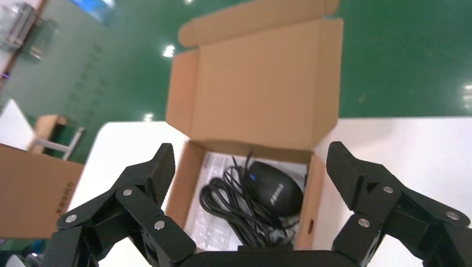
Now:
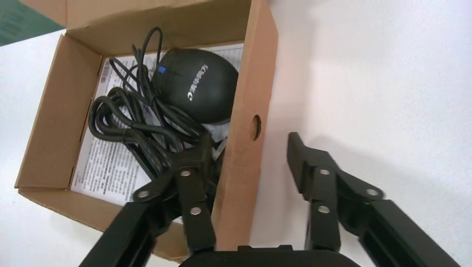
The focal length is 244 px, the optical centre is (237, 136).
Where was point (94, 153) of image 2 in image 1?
[199, 217]
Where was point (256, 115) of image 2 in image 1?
[311, 219]
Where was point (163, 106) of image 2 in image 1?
[254, 203]
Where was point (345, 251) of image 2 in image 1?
out of view
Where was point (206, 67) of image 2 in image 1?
[282, 186]
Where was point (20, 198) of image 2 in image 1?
hidden
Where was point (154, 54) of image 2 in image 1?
[242, 157]
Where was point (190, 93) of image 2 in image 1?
[272, 200]
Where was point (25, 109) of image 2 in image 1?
hidden
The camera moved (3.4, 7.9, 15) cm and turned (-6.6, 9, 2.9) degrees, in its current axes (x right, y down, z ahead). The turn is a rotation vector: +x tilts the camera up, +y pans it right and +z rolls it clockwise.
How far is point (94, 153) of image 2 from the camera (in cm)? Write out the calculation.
Match in image 1: (199, 217)
Lens distortion: small
Corrected for the turn = (199, 217) rotated by (6.6, -9, -2.9) degrees = (164, 192)
Disparity in x = 164 − 94 = 70 px
Pixels from centre = 164 − 237 = -73 px
Depth = (focal length × move right − pixels from centre × move ahead) ÷ disparity = (244 × 3.4 − (-73) × 15) ÷ 70 = (829.6 − (-1095)) ÷ 70 = 1924.6 ÷ 70 = 27.5 cm
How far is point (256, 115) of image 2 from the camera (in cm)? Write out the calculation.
Match in image 1: (311, 219)
Lens distortion: small
Corrected for the turn = (311, 219) rotated by (6.6, -9, -2.9) degrees = (272, 184)
Disparity in y = 184 − 115 = 69 px
Pixels from centre = 184 − 136 = 48 px
Depth = (focal length × move down − pixels from centre × move ahead) ÷ disparity = (244 × 7.9 − 48 × 15) ÷ 69 = (1927.6 − 720) ÷ 69 = 1207.6 ÷ 69 = 17.5 cm
